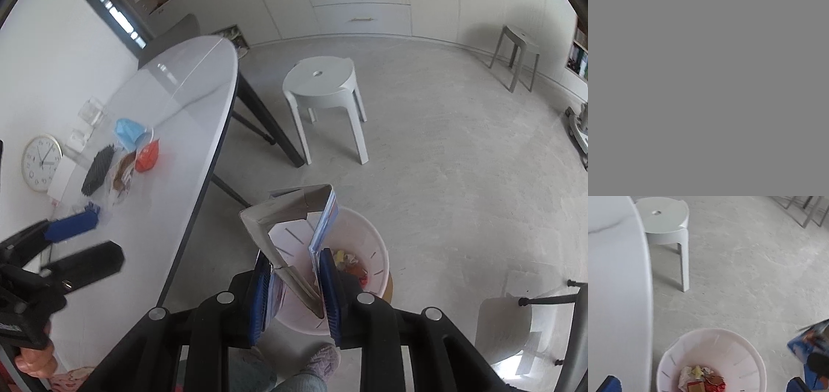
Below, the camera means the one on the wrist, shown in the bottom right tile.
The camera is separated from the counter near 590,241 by 28.9 centimeters.
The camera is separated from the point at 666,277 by 116.5 centimeters.
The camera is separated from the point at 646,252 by 29.2 centimeters.
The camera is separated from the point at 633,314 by 23.8 centimeters.
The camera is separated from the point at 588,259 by 27.0 centimeters.
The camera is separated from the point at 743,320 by 110.1 centimeters.
